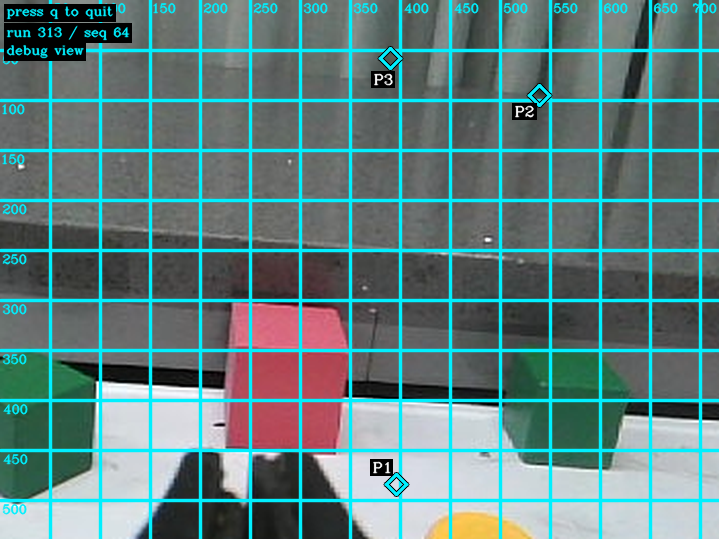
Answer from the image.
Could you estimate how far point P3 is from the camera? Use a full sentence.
Point P3 has a depth from the camera of 1100 mm.
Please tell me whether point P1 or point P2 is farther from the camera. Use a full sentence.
Between point P1 and point P2, the more distant from the lens is point P2.
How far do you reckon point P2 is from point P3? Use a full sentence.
A straight line from point P2 to point P3 would be 173 mm long.
